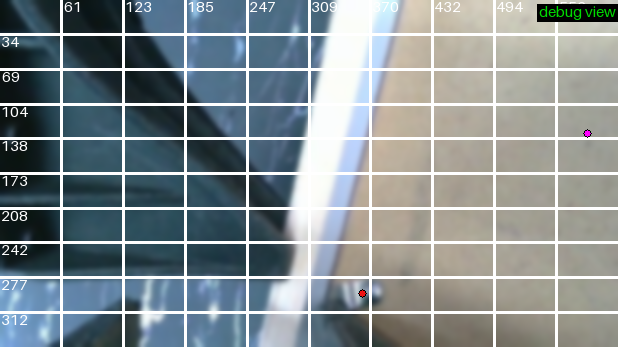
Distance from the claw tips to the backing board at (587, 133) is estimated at 0.10 m.
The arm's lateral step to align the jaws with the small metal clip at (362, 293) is 0.04 m to the right.
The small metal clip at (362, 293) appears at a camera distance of 0.14 m.
